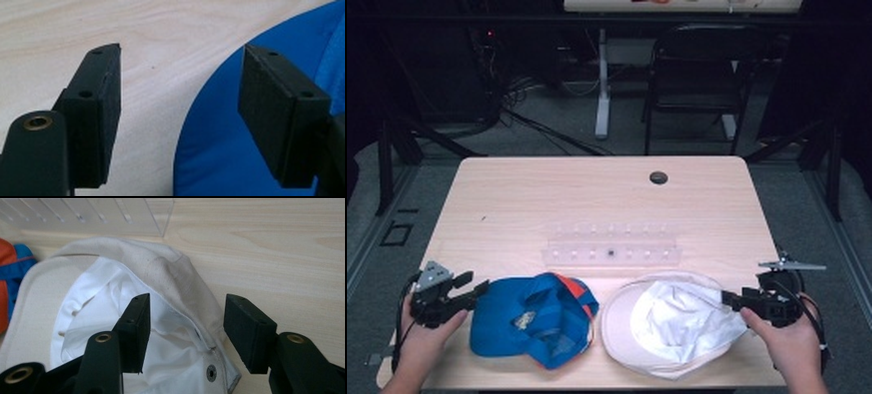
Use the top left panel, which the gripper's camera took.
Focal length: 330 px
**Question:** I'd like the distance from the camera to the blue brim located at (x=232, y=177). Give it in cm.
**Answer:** 13.4 cm, roughly.

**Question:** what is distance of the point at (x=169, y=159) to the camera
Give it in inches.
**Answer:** Close to 6.0 in.

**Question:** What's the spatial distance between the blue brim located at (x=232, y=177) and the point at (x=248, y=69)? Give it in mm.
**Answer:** Roughly 51 mm in a straight line.

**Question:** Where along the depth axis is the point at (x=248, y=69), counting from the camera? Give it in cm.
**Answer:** It's roughly 10.3 cm from the lens.

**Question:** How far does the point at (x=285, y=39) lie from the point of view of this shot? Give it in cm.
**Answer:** 14.1 cm or so.

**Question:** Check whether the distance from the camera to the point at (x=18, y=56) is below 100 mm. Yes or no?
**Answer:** No.

